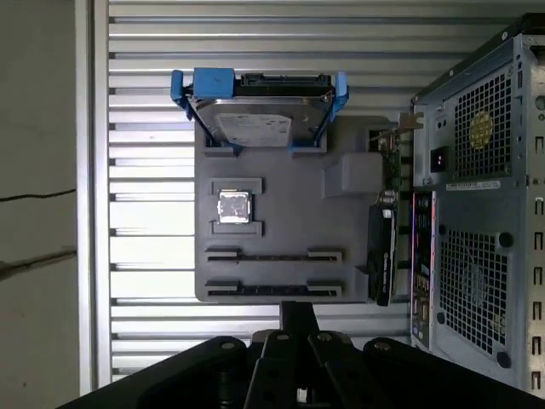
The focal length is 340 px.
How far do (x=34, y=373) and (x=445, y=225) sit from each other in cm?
140.9

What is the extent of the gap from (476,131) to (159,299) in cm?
35.7

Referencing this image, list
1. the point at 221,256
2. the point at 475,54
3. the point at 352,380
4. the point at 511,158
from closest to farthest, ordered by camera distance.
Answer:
the point at 352,380
the point at 511,158
the point at 475,54
the point at 221,256

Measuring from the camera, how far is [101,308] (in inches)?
14.83

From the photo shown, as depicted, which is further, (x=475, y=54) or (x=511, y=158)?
(x=475, y=54)

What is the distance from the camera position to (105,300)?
0.38 metres

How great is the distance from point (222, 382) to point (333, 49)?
369 mm

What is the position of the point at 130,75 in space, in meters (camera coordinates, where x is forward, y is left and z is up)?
(0.374, 0.160, 0.149)

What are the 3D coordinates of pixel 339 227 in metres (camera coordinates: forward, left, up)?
(0.370, -0.073, -0.020)

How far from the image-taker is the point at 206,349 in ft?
0.33

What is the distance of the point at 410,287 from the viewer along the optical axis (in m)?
0.38

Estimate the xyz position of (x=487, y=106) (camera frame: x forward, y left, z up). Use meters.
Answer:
(0.266, -0.171, 0.082)

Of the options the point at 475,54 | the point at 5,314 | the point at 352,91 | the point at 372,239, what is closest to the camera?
the point at 475,54

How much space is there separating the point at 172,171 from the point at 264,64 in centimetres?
15.8

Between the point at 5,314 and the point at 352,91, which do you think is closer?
the point at 352,91

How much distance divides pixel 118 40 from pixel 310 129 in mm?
252

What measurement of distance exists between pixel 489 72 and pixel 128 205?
36.7 cm

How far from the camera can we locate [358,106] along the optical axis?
1.237ft

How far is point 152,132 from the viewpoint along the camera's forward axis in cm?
37.5

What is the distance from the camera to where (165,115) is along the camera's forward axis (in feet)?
1.23

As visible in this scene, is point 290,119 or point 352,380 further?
point 290,119

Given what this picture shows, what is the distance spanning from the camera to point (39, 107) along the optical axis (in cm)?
115.2

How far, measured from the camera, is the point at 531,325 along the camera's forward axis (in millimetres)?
209
